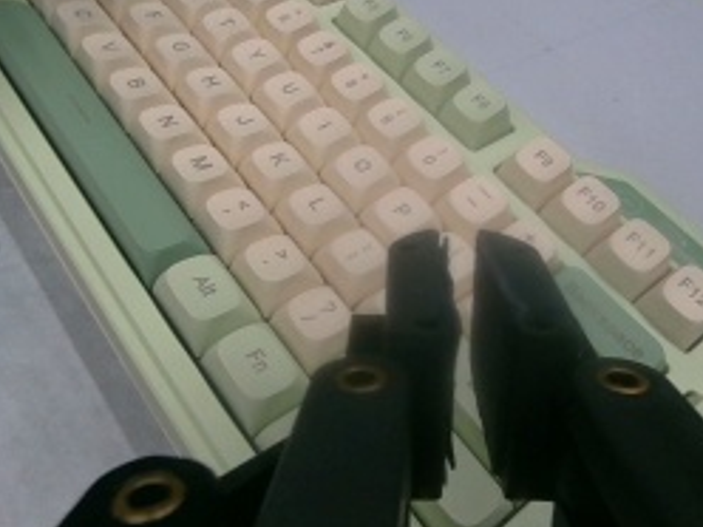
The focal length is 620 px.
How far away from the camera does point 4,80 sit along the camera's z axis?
19.3 cm

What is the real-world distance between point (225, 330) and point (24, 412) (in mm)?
55

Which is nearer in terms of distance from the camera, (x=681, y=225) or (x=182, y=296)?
(x=182, y=296)

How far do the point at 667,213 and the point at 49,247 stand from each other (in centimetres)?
18.5

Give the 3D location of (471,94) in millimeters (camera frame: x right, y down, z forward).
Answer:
(38, -53, 193)

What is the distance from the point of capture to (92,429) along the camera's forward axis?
0.156 meters

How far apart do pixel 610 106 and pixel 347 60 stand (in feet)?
0.434

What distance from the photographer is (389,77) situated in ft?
0.677

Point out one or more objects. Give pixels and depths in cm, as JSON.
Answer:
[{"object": "keyboard", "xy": [233, 182], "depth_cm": 17.2}]

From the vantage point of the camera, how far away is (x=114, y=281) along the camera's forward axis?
0.516 feet

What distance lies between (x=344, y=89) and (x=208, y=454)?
115 mm

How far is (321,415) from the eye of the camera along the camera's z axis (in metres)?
0.064

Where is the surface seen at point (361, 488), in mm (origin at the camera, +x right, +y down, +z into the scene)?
(1, 20, 55)

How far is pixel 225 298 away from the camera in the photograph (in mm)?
149

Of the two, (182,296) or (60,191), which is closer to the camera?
(182,296)

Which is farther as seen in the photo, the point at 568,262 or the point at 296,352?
the point at 568,262

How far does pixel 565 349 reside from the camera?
2.89 inches

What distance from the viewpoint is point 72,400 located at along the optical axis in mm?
160
